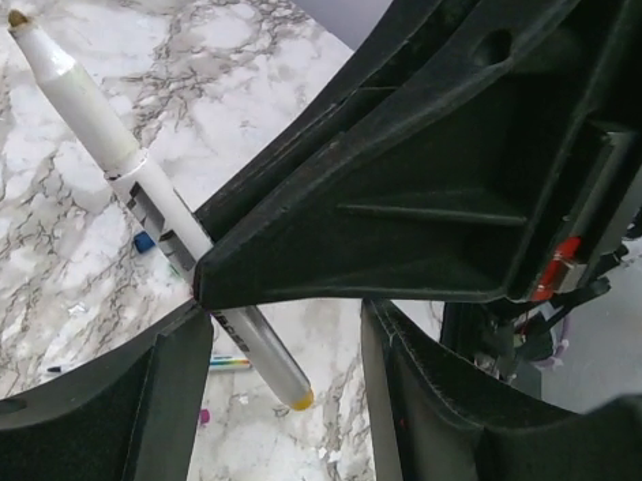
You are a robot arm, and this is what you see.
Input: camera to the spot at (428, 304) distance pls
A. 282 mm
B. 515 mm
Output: B
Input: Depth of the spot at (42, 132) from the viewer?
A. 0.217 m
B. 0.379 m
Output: B
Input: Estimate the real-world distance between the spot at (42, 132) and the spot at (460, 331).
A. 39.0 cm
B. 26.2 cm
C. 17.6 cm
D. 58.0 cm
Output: A
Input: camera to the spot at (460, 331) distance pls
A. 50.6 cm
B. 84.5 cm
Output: A
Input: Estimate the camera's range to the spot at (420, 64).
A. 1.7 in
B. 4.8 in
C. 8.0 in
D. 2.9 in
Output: B
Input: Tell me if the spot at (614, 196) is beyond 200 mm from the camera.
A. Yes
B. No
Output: B
